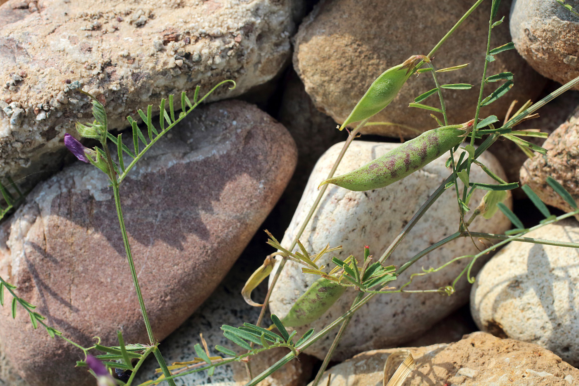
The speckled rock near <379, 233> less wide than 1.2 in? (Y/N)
N.

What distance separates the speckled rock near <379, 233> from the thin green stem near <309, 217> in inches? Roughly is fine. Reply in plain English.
Around 1 in.

